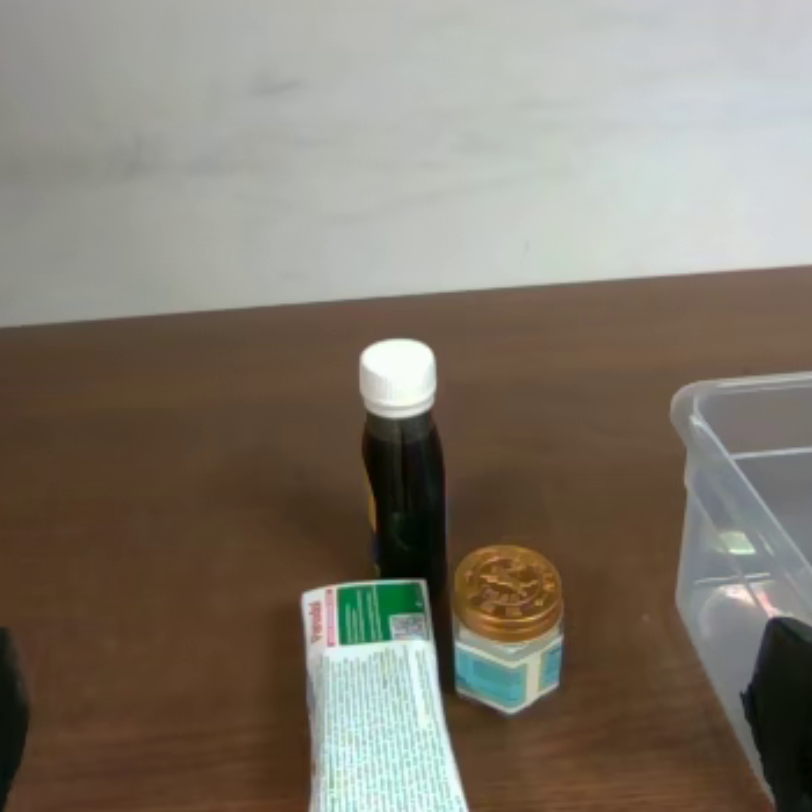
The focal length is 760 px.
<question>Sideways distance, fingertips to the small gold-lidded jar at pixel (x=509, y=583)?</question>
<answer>4.2 centimeters right.</answer>
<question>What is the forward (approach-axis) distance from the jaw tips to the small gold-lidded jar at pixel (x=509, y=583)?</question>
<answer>Roughly 14.3 centimeters.</answer>
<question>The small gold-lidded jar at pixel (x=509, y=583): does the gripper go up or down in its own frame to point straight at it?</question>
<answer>Down.</answer>
